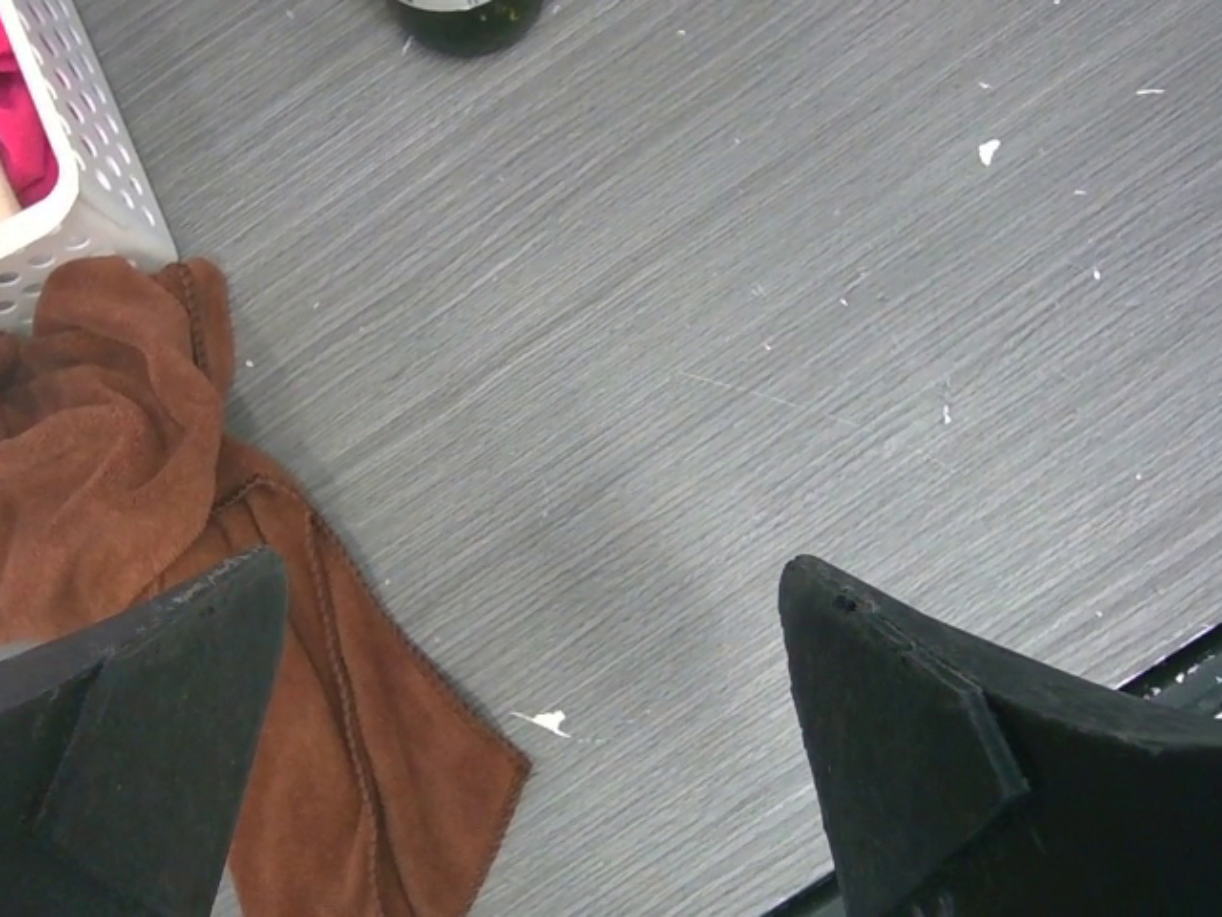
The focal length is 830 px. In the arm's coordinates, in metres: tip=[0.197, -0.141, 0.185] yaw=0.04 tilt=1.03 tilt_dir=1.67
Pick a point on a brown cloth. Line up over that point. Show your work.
Brown cloth: pixel (41, 482)
Where the gripper would land: (579, 576)
Offset right in the picture: about -0.178 m
Offset up in the picture: about 0.030 m
Picture right, in the arm's axes = (cos(yaw), sin(yaw)) = (cos(0.04), sin(0.04)) = (0.999, 0.040)
Picture up, in the arm's axes = (-sin(yaw), cos(yaw)) = (-0.040, 0.999)
Move = offset right * picture right + offset up * picture up = -0.178 * (0.999, 0.040) + 0.030 * (-0.040, 0.999) = (-0.179, 0.023) m
Target = tip + move = (0.197, -0.141) + (-0.179, 0.023) = (0.018, -0.118) m
Length of the move = sqrt((-0.179)^2 + 0.023^2) = 0.180 m
Lined up before moving (within 0.02 m)? 0.180 >= 0.02, so no
